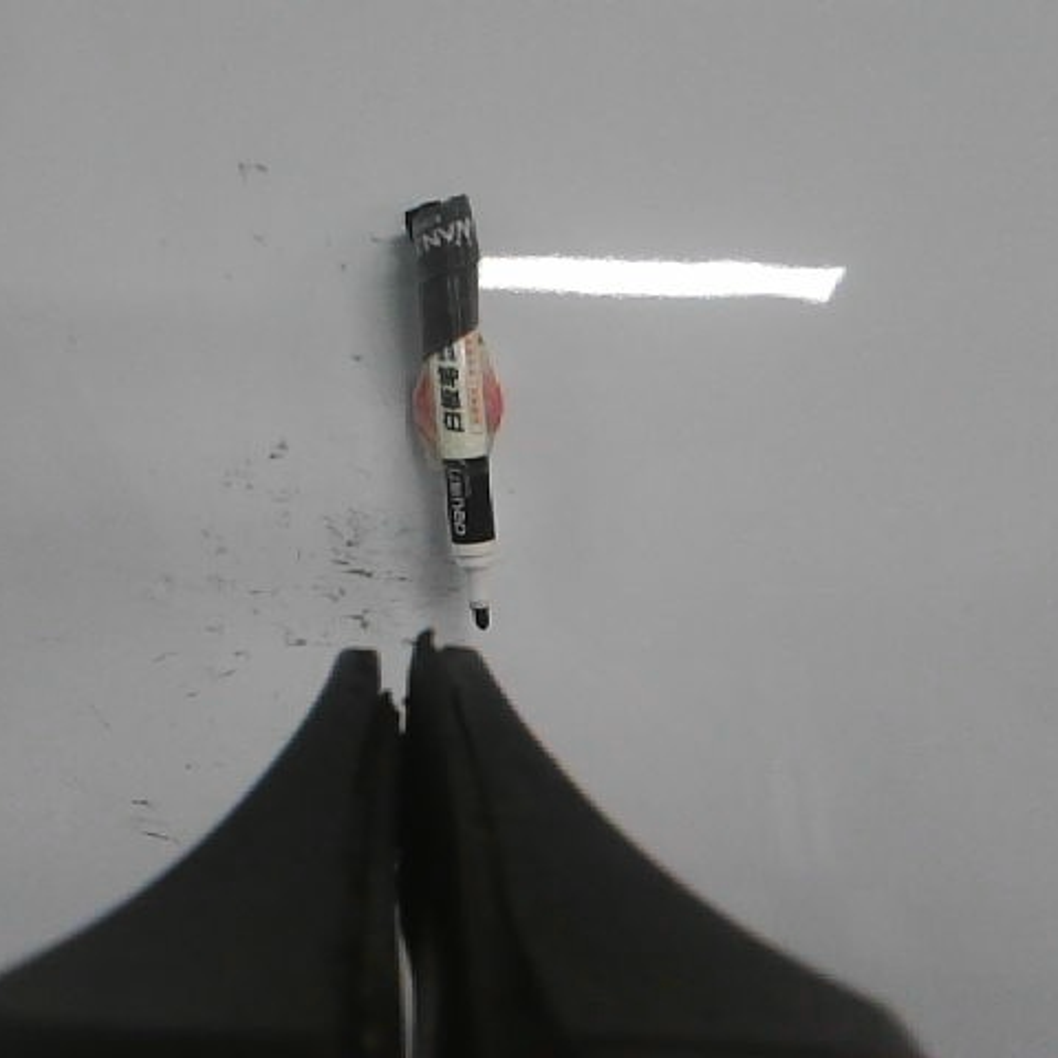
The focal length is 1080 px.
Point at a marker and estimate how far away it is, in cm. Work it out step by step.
Position in the image: (459, 391)
Endpoints: (448, 199), (466, 576)
Apparent size = √((466 − 448)² + (576 − 199)²) = 377 px
Real size ≈ 11.8 cm
Depth = focal length × real size / apparent size = 1080 × 11.8 / 377 = 33.8 cm
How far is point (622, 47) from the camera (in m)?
0.34
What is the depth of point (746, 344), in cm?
35.8
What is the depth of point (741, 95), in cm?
34.4
